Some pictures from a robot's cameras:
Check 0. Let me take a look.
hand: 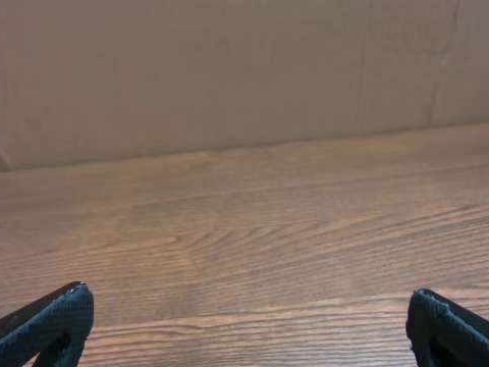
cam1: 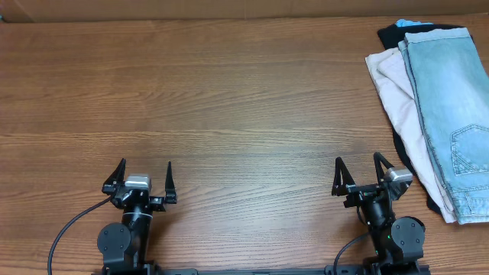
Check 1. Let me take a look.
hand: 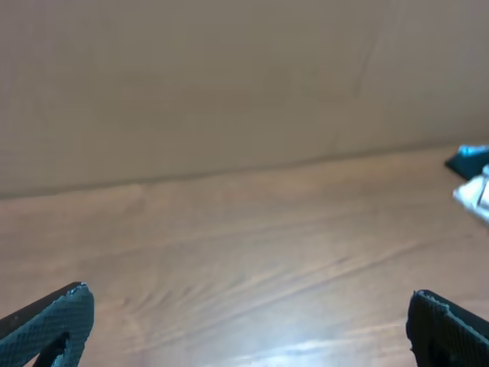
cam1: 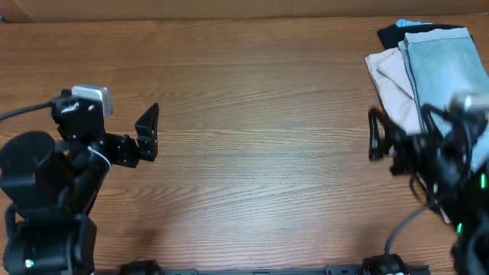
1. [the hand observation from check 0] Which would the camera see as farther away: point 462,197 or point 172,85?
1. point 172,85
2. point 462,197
1. point 172,85
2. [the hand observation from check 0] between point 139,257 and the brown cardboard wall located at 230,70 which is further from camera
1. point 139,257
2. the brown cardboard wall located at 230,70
2. the brown cardboard wall located at 230,70
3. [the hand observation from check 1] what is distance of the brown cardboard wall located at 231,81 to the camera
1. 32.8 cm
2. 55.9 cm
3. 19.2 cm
2. 55.9 cm
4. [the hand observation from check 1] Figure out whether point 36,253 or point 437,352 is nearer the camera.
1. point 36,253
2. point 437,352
2. point 437,352
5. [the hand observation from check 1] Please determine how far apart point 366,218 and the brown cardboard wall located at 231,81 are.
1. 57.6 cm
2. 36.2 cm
2. 36.2 cm
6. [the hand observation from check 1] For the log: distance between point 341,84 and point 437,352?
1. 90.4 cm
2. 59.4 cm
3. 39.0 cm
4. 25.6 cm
2. 59.4 cm
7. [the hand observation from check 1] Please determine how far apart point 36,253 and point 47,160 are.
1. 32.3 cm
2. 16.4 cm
2. 16.4 cm
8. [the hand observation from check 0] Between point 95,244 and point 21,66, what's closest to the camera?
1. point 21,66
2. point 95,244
2. point 95,244
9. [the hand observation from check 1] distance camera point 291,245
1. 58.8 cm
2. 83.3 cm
1. 58.8 cm
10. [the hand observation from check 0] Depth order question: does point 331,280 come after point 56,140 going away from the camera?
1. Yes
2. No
2. No
